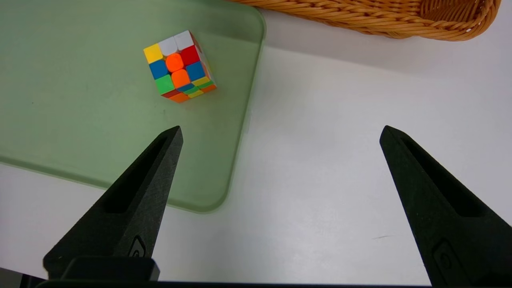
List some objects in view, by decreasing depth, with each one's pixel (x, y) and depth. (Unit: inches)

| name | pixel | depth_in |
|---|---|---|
| green tray | [80, 100] | 13.5 |
| rubik's cube | [179, 67] | 11.0 |

